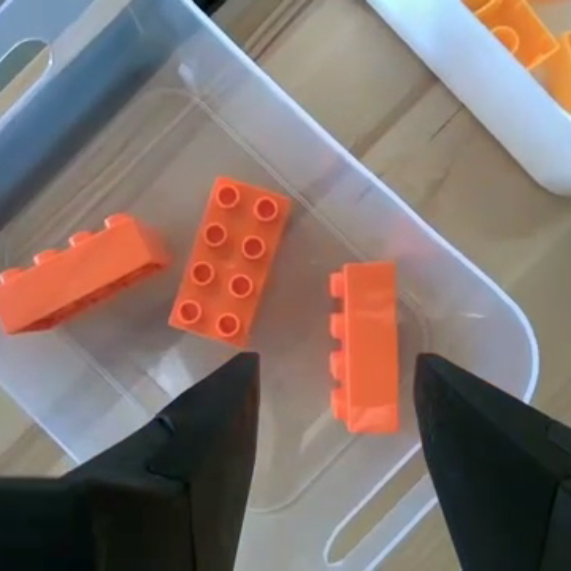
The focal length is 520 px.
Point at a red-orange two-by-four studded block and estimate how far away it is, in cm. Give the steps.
Location: (237, 243)
Edge pixels: (206, 337), (254, 187)
Span in the image = √((254 - 206)² + (337 - 187)²) = 157 px
True span ≈ 6.2 cm
Depth = focal length · true span / span in the image = 520 · 6.2 / 157 = 20.5 cm
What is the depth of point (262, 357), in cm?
22.6
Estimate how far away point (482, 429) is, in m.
0.077
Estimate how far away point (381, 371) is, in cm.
19.1
